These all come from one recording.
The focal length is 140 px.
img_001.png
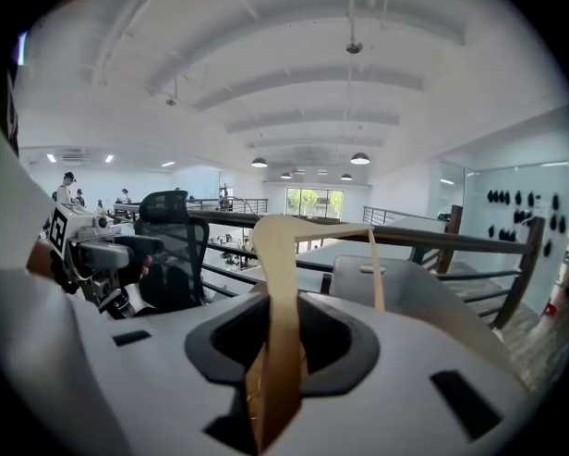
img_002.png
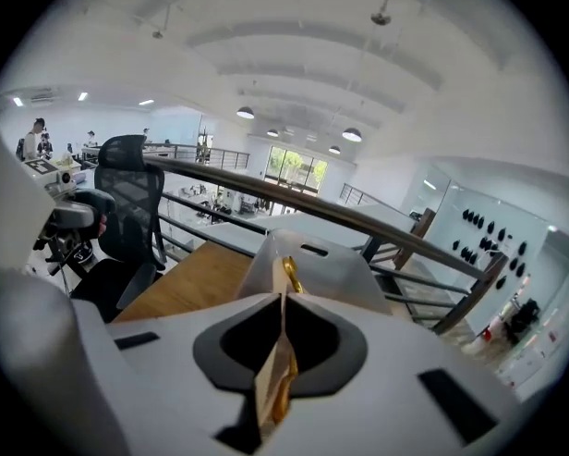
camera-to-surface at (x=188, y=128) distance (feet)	14.9
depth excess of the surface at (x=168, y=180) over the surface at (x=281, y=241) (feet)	9.8
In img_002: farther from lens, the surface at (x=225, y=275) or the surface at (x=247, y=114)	surface at (x=247, y=114)
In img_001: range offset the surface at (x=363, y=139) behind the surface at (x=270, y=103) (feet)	3.5
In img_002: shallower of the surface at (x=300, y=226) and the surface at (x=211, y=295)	surface at (x=211, y=295)
